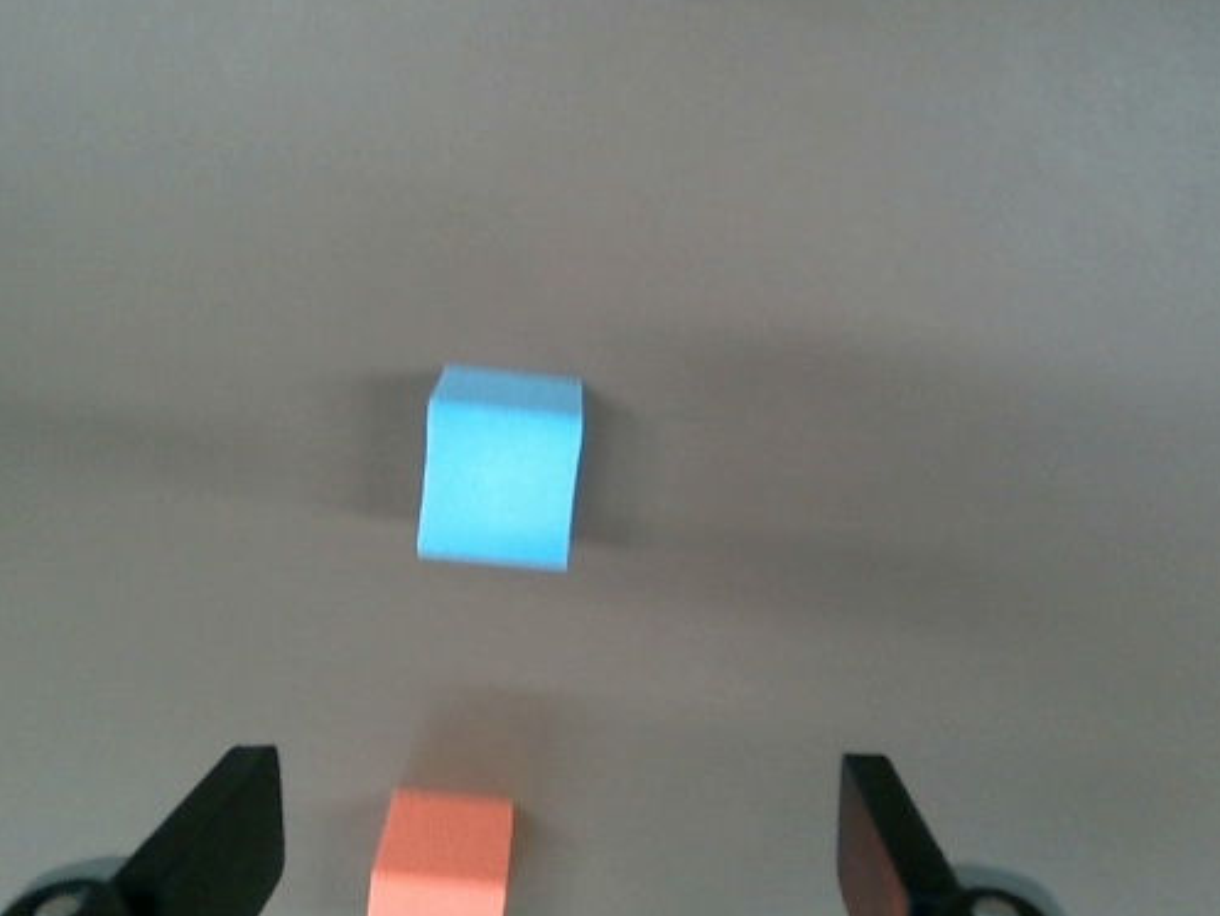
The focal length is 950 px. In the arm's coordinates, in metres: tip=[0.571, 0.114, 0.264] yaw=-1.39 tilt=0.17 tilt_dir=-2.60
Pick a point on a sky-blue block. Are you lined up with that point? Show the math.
Sky-blue block: pixel (504, 430)
Spot straight below the gripper: (564, 436)
Gap right in the image ≈ -0.023 m
Gap up in the image ≈ 0.003 m
Image right, in the arm's axes = (cos(yaw), sin(yaw)) = (cos(-1.39), sin(-1.39)) = (0.180, -0.984)
Image up, in the arm's axes = (-sin(yaw), cos(yaw)) = (0.984, 0.180)
Move = gap right · image right + gap up · image up = -0.023 · (0.180, -0.984) + 0.003 · (0.984, 0.180) = (-0.001, 0.023) m
New position = tip + move = (0.571, 0.114) + (-0.001, 0.023) = (0.570, 0.137) m
Distance to move = √((-0.001)² + 0.023²) = 0.023 m
Lined up (within 0.02 m)? 0.023 ≥ 0.02, so no
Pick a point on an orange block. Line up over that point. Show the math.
Orange block: pixel (443, 860)
Spot straight below the gripper: (564, 436)
Gap right in the image ≈ -0.063 m
Gap up in the image ≈ -0.207 m
Image right, in the arm's axes = (cos(yaw), sin(yaw)) = (cos(-1.39), sin(-1.39)) = (0.180, -0.984)
Image up, in the arm's axes = (-sin(yaw), cos(yaw)) = (0.984, 0.180)
Move = gap right · image right + gap up · image up = -0.063 · (0.180, -0.984) + (-0.207) · (0.984, 0.180) = (-0.215, 0.025) m
New position = tip + move = (0.571, 0.114) + (-0.215, 0.025) = (0.356, 0.139) m
Distance to move = √((-0.215)² + 0.025²) = 0.216 m
Already lined up (within 0.02 m)? 0.216 ≥ 0.02, so no
